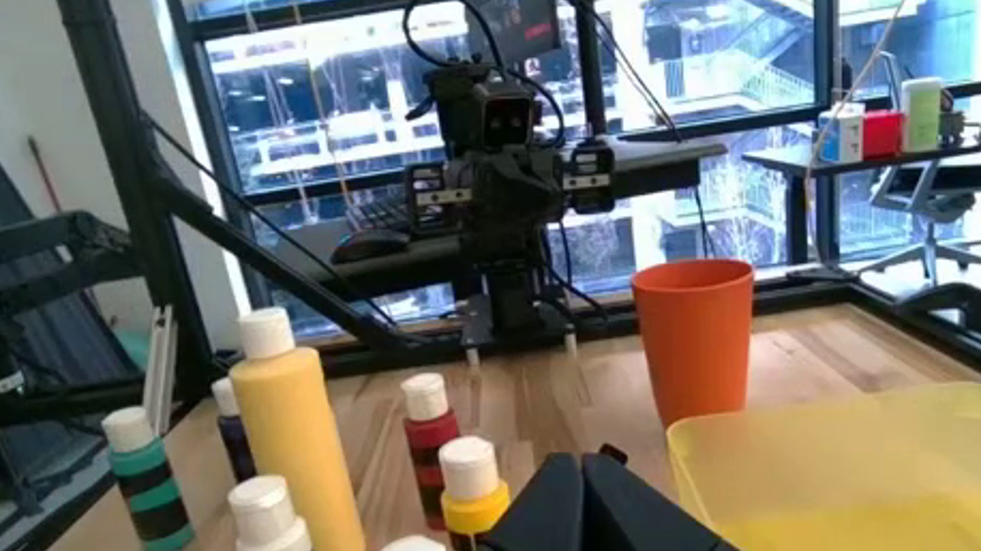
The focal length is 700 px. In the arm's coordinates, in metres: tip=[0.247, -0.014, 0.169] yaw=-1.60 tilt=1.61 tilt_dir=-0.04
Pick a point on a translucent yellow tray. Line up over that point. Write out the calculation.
Translucent yellow tray: pixel (919, 498)
Going straight down, the gripper lands: below the image
Gap right in the image ≈ 0.196 m
Gap up in the image ≈ 0.262 m
Image right, in the arm's axes = (cos(yaw), sin(yaw)) = (cos(-1.60), sin(-1.60)) = (-0.029, -1.000)
Image up, in the arm's axes = (-sin(yaw), cos(yaw)) = (1.000, -0.029)
Move = gap right · image right + gap up · image up = 0.196 · (-0.029, -1.000) + 0.262 · (1.000, -0.029) = (0.256, -0.204) m
Target = tip + move = (0.247, -0.014) + (0.256, -0.204) = (0.503, -0.218) m
Length of the move = √(0.256² + (-0.204)²) = 0.327 m
Lined up before moving (within 0.02 m)? 0.327 ≥ 0.02, so no
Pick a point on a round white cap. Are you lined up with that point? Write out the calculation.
Round white cap: pixel (468, 453)
Going straight down, the gripper lands: below the image
Gap right in the image ≈ -0.051 m
Gap up in the image ≈ 0.204 m
Image right, in the arm's axes = (cos(yaw), sin(yaw)) = (cos(-1.60), sin(-1.60)) = (-0.029, -1.000)
Image up, in the arm's axes = (-sin(yaw), cos(yaw)) = (1.000, -0.029)
Move = gap right · image right + gap up · image up = -0.051 · (-0.029, -1.000) + 0.204 · (1.000, -0.029) = (0.205, 0.045) m
Target = tip + move = (0.247, -0.014) + (0.205, 0.045) = (0.452, 0.031) m
Length of the move = √(0.205² + 0.045²) = 0.210 m
Lined up (within 0.02 m)? 0.210 ≥ 0.02, so no
